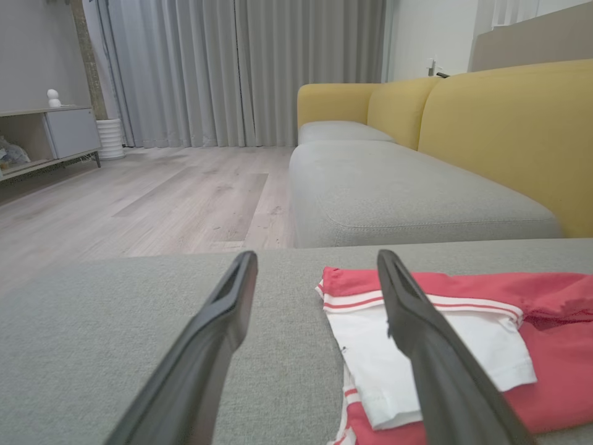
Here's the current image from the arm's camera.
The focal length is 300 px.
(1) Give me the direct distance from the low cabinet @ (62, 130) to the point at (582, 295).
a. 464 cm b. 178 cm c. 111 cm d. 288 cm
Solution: d. 288 cm
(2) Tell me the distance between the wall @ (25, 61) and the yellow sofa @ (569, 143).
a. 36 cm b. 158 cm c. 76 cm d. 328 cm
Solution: d. 328 cm
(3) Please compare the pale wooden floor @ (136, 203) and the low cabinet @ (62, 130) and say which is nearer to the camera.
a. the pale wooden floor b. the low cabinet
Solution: a. the pale wooden floor
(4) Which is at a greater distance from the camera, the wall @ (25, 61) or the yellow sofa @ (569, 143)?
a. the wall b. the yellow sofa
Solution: a. the wall
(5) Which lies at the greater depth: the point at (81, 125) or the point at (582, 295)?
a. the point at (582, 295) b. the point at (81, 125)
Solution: b. the point at (81, 125)
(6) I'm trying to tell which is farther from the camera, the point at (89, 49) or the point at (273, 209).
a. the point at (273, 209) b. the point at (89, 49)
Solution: b. the point at (89, 49)
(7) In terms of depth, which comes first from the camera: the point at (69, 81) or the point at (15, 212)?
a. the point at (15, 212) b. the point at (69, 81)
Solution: a. the point at (15, 212)
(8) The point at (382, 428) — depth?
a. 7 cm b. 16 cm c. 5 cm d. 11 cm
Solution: b. 16 cm
